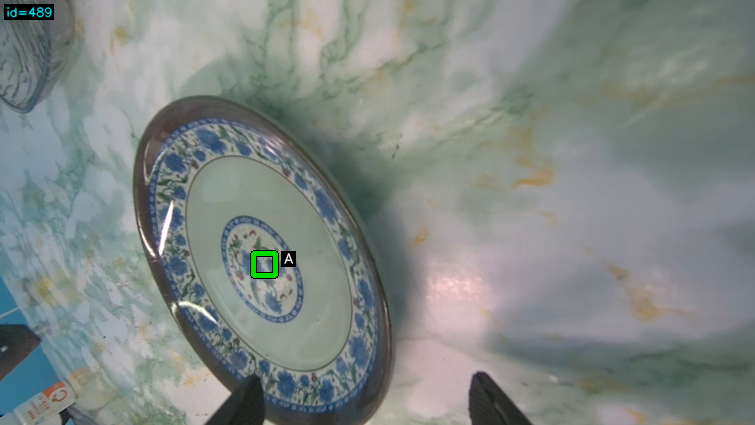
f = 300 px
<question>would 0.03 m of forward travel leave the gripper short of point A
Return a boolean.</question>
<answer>true</answer>
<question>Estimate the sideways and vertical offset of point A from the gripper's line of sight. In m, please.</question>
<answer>0.045 to the left / 0.007 up</answer>
